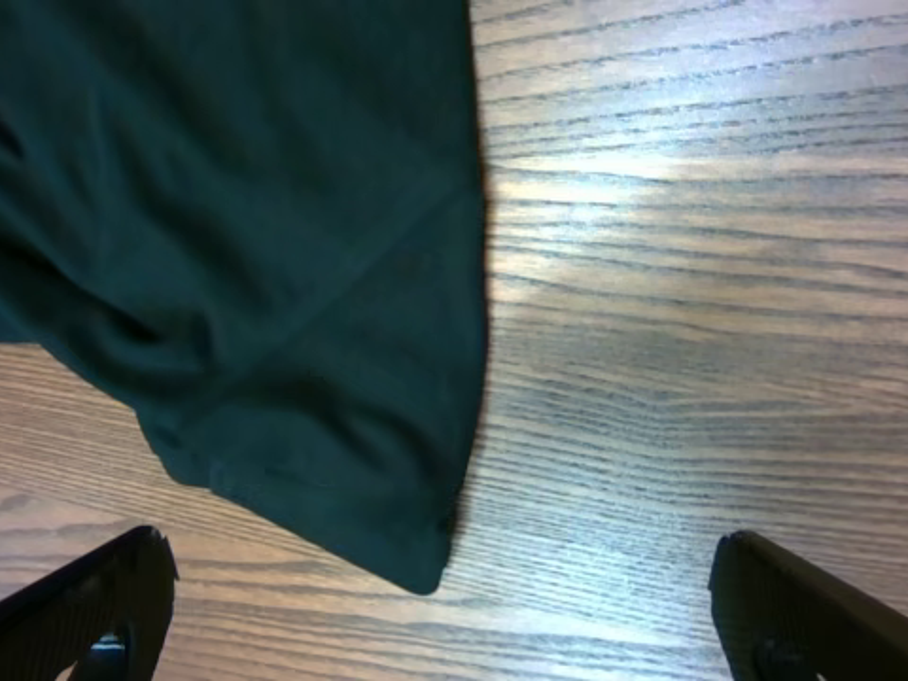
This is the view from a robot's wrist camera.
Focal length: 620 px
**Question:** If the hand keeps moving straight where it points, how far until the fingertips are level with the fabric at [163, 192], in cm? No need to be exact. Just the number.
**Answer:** 16

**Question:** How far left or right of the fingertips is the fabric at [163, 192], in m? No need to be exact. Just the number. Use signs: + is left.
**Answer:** +0.11

